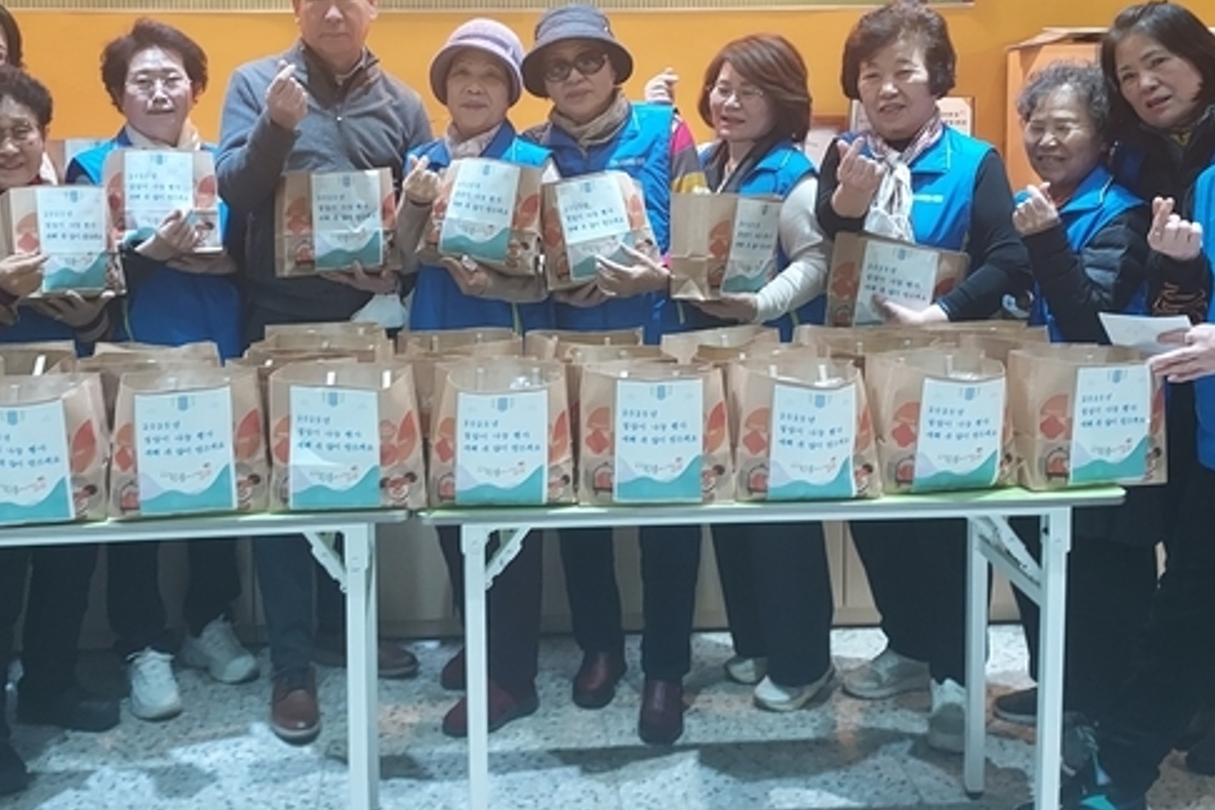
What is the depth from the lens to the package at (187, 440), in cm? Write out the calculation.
Edge pixels: (111, 440), (266, 440)
True span across the line of sight ≈ 26.4 cm
Apparent span = 266 - 111 = 155 px
Focal length ≈ 1370 px
Distance = focal length * true span / apparent span = 1370 * 26.4 / 155 = 233.3 cm
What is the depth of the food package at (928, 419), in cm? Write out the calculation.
Edge pixels: (936, 347), (936, 492)
True span across the line of sight ≈ 25.6 cm
Apparent span = 492 - 347 = 145 px
Distance = focal length * true span / apparent span = 1370 * 25.6 / 145 = 241.9 cm
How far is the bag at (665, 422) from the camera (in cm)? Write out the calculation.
Edge pixels: (578, 432), (730, 432)
True span across the line of sight ≈ 26.2 cm
Apparent span = 730 - 578 = 152 px
Distance = focal length * true span / apparent span = 1370 * 26.2 / 152 = 236.1 cm
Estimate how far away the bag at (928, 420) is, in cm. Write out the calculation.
Edge pixels: (936, 347), (936, 492)
True span across the line of sight ≈ 25.5 cm
Apparent span = 492 - 347 = 145 px
Distance = focal length * true span / apparent span = 1370 * 25.5 / 145 = 240.9 cm
